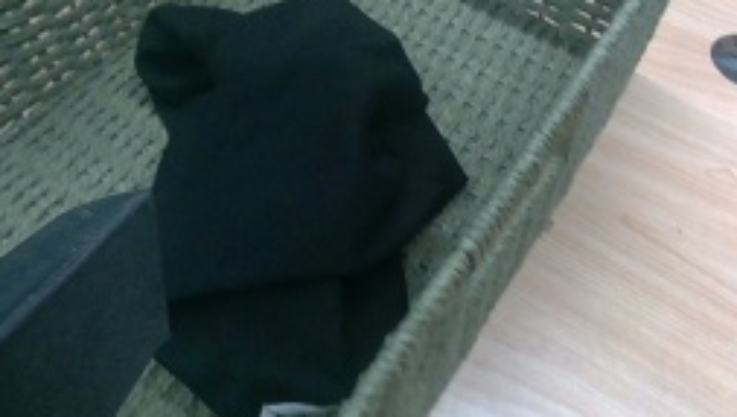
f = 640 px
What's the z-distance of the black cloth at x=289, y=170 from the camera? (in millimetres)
251 millimeters
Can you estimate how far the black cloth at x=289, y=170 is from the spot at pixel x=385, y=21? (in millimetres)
172 millimeters
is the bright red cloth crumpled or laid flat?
the cloth is actually black, not red, and it's crumpled.
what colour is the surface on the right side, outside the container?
it's a light, pinkish tan wood colour.
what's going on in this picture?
a crumpled black cloth is lying in a greenish woven basket on a light wooden surface, with a dark gripper finger reaching in from the left.
